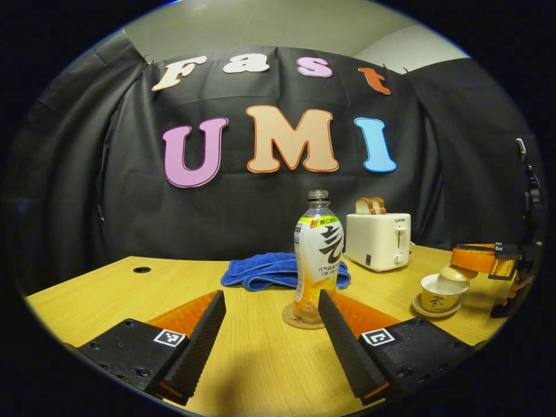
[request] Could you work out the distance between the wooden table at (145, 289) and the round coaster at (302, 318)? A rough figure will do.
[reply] Around 331 millimetres
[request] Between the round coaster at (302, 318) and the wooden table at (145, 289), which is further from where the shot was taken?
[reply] The wooden table
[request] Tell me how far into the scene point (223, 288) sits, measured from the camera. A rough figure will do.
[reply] Around 357 millimetres
